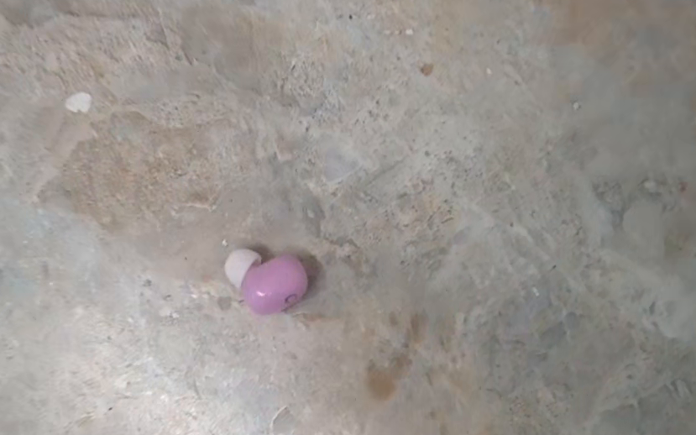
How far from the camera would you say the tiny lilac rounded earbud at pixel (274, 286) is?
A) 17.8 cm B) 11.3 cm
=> A
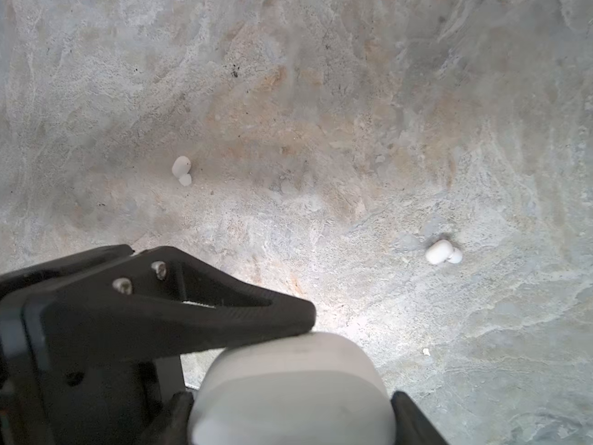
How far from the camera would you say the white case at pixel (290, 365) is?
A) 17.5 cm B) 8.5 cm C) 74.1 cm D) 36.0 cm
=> B
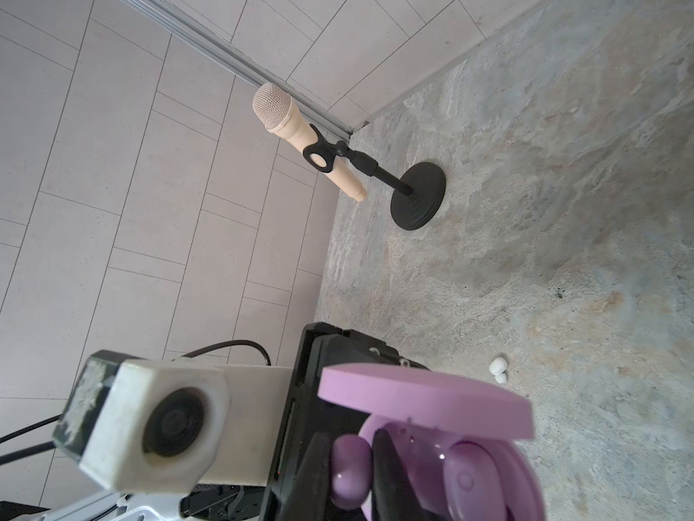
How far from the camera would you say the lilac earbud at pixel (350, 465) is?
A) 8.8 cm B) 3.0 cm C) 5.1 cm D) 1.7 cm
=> A
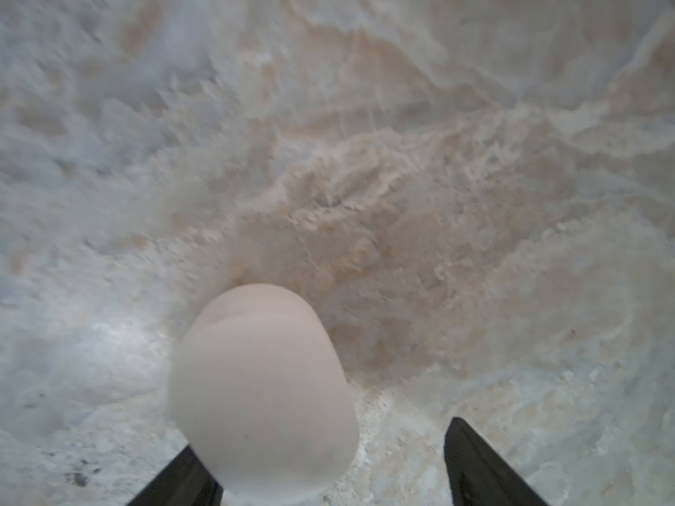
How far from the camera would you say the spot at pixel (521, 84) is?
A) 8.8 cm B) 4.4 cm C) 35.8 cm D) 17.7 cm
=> A
